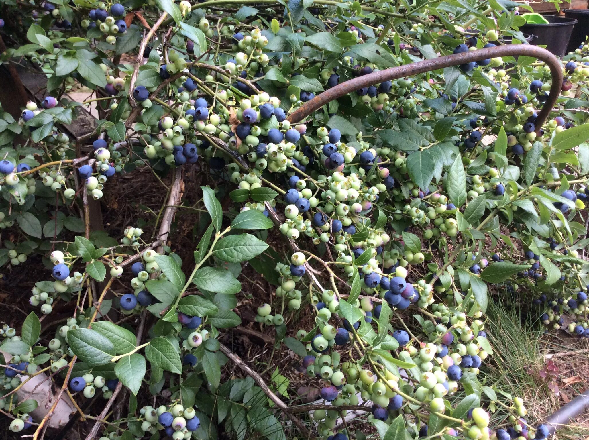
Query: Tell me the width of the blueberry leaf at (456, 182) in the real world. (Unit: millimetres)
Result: Roughly 27 mm.
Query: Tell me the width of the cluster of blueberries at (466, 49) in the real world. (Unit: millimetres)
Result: Roughly 58 mm.
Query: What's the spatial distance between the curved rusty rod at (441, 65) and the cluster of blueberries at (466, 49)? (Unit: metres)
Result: roughly 0.092 m
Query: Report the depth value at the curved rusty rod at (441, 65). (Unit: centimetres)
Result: That's 68.1 cm.
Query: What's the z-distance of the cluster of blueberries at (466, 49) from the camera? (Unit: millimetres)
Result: I'd say 742 mm.
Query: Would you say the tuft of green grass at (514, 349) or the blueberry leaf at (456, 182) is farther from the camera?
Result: The more distant is the tuft of green grass.
